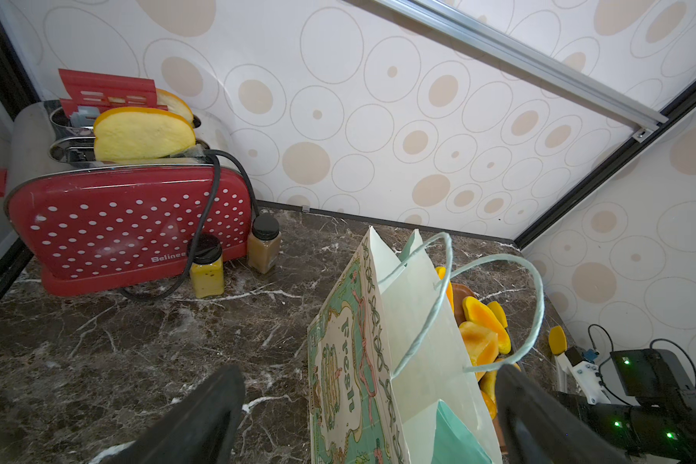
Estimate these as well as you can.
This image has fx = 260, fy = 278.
**The red dotted toaster, relative to the gripper: left side or right side?**
left

**How far does the TCP still need to travel forward to reach the level of the red dotted toaster? Round it.**
approx. 9 inches

